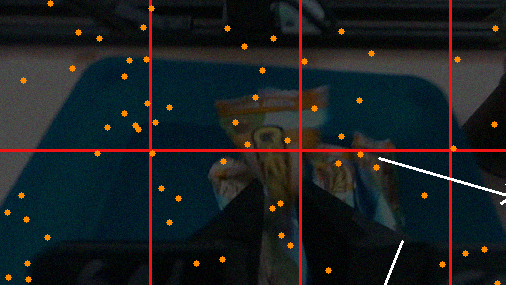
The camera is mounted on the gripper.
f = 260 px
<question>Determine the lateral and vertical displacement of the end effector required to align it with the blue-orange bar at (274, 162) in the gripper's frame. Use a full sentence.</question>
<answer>Before approaching the blue-orange bar at (274, 162), the arm must first move 0.003 metres to the left and 0.011 metres up.</answer>
